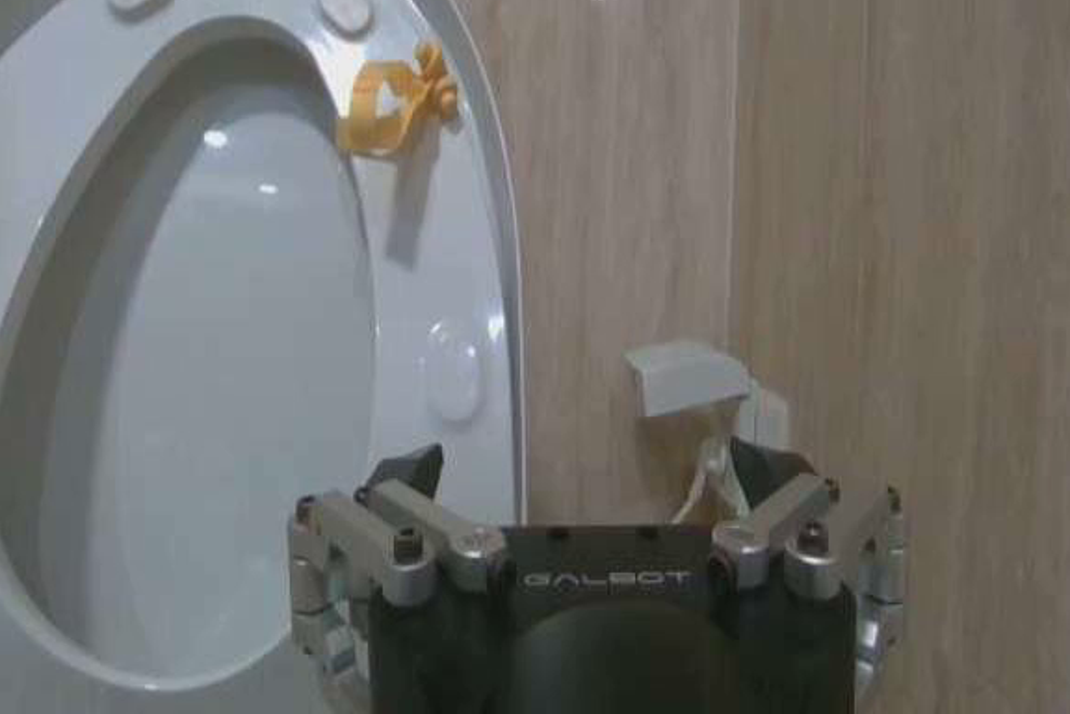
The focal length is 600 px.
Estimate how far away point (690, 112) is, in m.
0.721
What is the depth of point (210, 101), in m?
0.403
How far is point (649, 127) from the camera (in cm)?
71.2
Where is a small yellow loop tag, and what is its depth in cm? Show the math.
Pixel: (426, 92)
Edges: (338, 125), (451, 77)
Apparent span = √((451 − 338)² + (125 − 77)²) = 123 px
True span ≈ 7.1 cm
Depth = focal length × true span ÷ apparent span = 600 × 7.1 ÷ 123 = 34.6 cm
